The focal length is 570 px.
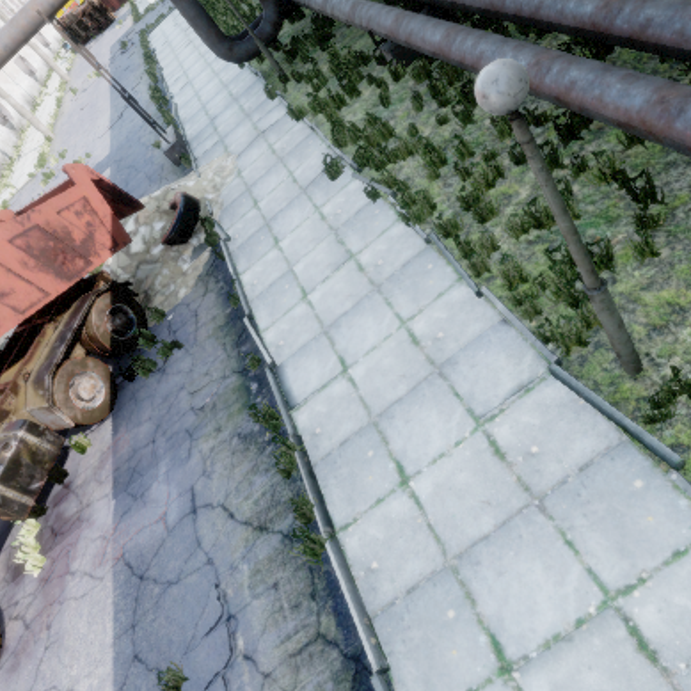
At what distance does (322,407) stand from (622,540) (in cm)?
390

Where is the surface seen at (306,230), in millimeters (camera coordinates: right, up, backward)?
(-743, 2173, -10481)

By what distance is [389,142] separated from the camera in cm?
1054

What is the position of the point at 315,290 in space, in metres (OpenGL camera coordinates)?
(-0.51, 0.92, -9.25)

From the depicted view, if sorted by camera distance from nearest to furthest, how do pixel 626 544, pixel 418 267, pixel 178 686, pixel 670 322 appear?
pixel 626 544, pixel 670 322, pixel 178 686, pixel 418 267

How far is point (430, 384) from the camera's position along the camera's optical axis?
6.85 meters

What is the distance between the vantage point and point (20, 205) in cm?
2765

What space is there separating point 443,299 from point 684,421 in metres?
3.21

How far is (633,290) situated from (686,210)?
1117 mm

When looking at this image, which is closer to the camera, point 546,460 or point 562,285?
point 546,460

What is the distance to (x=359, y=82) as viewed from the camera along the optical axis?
12.8 meters

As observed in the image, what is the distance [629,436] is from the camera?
5.27 metres

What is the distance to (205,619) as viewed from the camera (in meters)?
6.78

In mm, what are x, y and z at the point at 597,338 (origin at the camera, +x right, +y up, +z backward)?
(2588, 89, -5972)

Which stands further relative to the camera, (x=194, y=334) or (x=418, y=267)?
(x=194, y=334)

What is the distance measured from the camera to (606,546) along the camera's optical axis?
4894mm

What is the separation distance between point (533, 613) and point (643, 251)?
3.80 metres

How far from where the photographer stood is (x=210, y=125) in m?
17.4

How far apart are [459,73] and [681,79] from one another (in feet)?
11.3

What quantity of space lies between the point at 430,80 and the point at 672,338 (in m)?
6.80

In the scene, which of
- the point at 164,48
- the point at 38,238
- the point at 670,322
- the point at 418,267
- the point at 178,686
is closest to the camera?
the point at 670,322

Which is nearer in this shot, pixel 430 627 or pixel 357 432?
pixel 430 627

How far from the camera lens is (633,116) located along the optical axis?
580 centimetres
